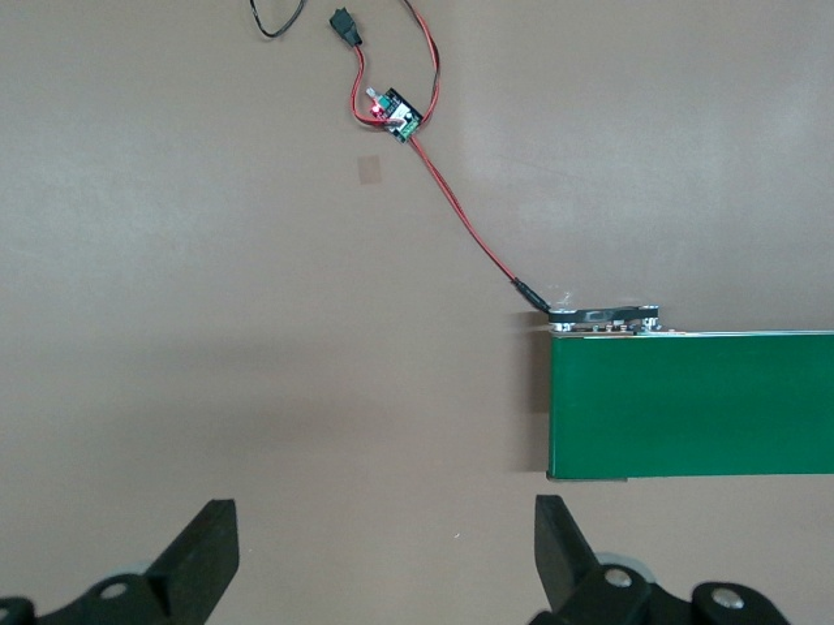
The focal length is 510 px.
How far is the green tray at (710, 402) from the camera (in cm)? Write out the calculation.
True size ~ 14.7 cm
Edge pixels: (690, 333), (691, 474)
Size in the image = sqrt((691 - 690)**2 + (474 - 333)**2) = 141 px
Depth = focal length * true size / size in the image = 510 * 14.7 / 141 = 53.2 cm
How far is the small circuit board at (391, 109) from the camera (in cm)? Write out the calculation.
True size ~ 6.4 cm
Edge pixels: (371, 89), (413, 131)
Size in the image = sqrt((413 - 371)**2 + (131 - 89)**2) = 59 px
Depth = focal length * true size / size in the image = 510 * 6.4 / 59 = 55.3 cm
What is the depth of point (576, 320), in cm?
50.4
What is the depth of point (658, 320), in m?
0.57
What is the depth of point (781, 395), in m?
0.51
